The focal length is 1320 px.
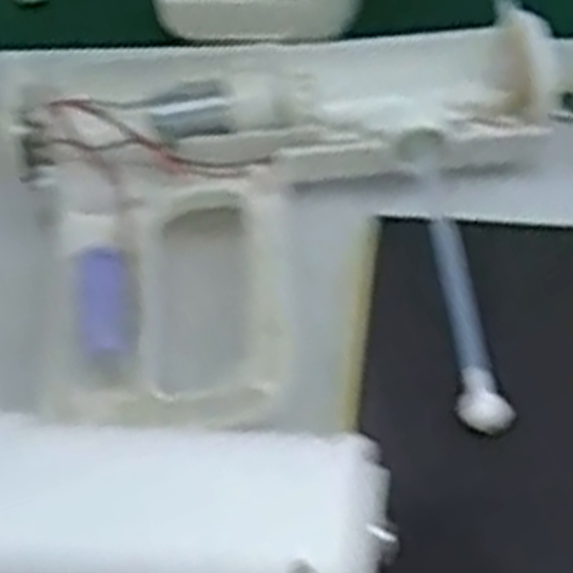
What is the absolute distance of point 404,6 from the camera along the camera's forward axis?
702 mm

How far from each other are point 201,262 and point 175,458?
0.144m

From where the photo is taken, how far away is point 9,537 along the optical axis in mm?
384

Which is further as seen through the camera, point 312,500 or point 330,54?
point 330,54

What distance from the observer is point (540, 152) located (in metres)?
0.549

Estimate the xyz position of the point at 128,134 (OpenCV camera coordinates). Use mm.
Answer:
(-65, -63, 564)

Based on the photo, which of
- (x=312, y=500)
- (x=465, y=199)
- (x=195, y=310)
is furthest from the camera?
(x=465, y=199)

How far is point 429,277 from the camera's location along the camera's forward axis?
0.531 m

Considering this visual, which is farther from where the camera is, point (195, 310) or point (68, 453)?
point (195, 310)

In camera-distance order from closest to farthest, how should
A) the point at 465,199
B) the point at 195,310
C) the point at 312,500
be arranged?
the point at 312,500, the point at 195,310, the point at 465,199

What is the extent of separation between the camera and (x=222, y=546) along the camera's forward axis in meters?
0.376

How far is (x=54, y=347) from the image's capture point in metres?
0.487

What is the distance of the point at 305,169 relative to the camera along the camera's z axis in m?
0.545

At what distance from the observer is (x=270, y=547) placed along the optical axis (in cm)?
37.6

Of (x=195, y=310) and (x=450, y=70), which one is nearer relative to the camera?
(x=195, y=310)

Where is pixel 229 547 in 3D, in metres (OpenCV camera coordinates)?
(-0.016, 0.073, 0.376)

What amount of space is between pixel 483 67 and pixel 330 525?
262 mm

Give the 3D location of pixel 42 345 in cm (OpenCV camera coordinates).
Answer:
(-8.7, 2.1, 49.0)

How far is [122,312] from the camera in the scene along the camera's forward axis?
1.611 ft

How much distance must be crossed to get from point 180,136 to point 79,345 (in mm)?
117

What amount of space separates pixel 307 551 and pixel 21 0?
14.83 inches

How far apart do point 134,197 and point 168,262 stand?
0.039m
